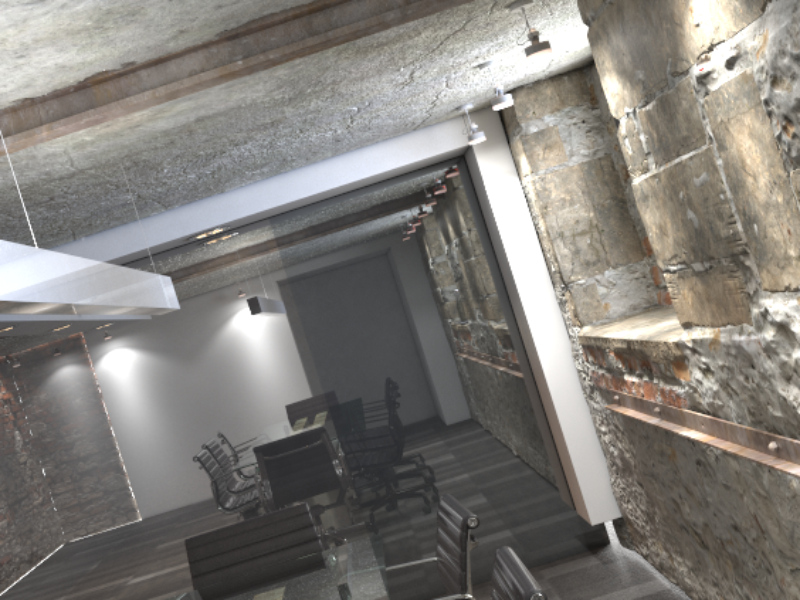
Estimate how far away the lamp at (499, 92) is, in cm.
452.7
